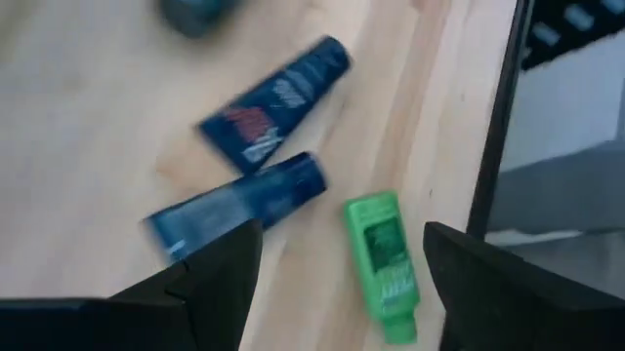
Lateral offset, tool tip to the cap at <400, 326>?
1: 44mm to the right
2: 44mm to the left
1
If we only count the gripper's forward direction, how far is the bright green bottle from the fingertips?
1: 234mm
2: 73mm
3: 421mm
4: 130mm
2
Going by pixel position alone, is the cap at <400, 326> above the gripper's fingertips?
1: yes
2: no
2
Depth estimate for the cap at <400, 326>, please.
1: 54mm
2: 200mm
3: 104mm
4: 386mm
2
